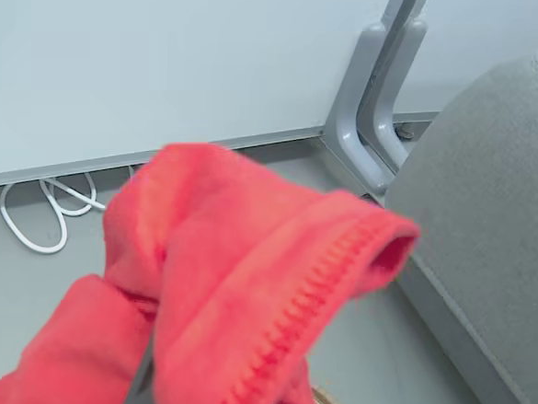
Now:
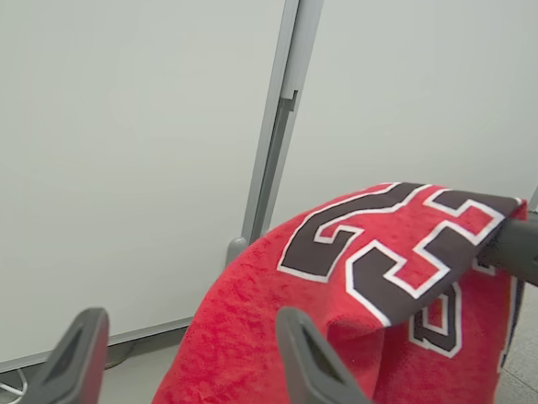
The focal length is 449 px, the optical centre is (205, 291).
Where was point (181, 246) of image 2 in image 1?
[299, 28]
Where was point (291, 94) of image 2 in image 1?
out of view
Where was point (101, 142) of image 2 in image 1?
out of view
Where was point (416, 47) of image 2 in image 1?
out of view
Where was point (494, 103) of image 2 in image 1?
out of view
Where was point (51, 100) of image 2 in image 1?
out of view
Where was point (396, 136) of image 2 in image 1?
out of view
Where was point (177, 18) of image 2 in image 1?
out of view
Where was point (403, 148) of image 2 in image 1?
out of view
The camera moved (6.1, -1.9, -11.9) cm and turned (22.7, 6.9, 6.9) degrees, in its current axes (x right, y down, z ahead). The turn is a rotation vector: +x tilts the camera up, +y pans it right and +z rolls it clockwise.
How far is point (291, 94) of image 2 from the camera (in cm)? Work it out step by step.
Match in image 1: out of view, so can't triangulate
Estimated depth ≈ 74.6 cm
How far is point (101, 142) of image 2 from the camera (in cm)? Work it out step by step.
Match in image 1: out of view, so can't triangulate
Estimated depth ≈ 61.6 cm
